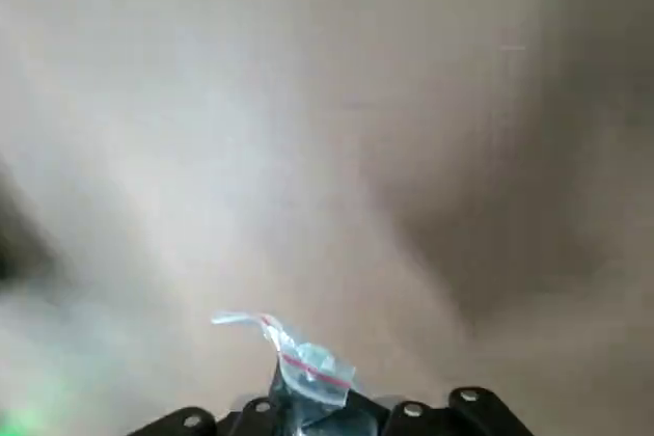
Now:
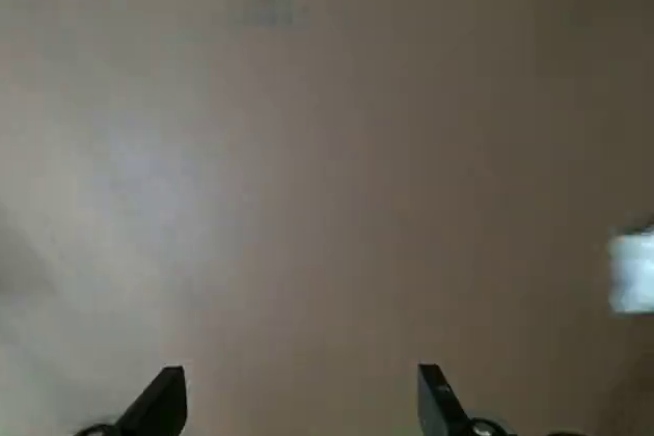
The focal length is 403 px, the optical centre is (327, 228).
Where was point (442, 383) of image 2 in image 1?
on the gripper
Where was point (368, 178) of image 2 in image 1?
out of view
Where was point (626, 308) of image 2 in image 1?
out of view
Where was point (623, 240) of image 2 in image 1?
out of view
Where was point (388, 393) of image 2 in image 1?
out of view
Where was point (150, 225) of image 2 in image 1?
[357, 266]
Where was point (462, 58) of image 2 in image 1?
out of view
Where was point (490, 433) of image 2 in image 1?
on the gripper
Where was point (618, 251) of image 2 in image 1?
out of view
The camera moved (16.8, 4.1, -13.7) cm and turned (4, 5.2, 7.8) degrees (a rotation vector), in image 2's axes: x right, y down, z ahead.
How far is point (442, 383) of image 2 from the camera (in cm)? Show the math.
In image 1: it moves with the camera, so can't triangulate
Estimated depth ~ 12.2 cm
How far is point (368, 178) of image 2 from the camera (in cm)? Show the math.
In image 1: out of view, so can't triangulate
Estimated depth ~ 32.6 cm
